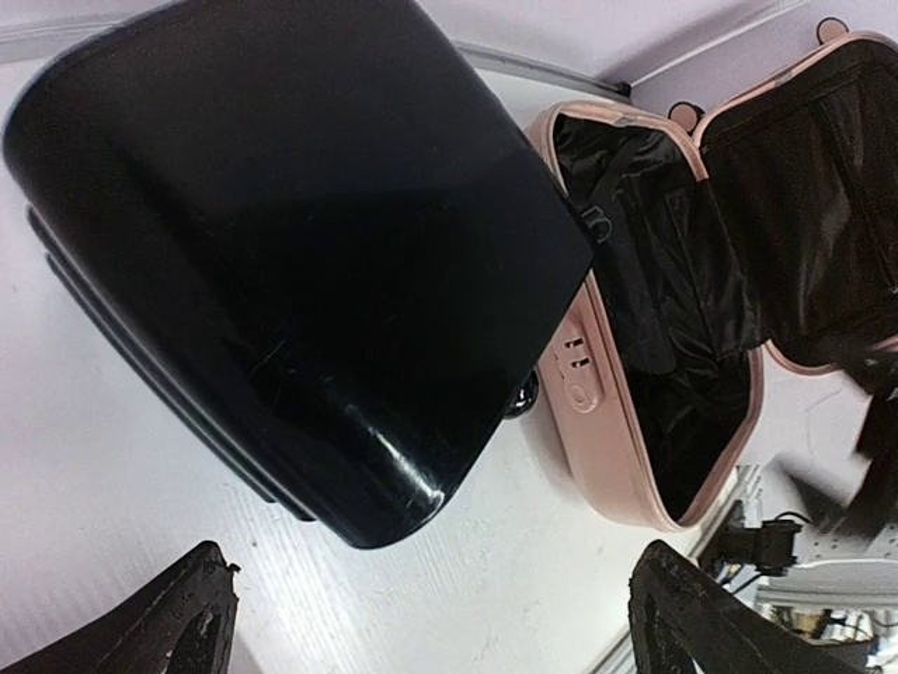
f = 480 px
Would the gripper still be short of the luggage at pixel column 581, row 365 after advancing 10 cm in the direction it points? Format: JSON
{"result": true}
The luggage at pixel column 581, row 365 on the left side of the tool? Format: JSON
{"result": false}
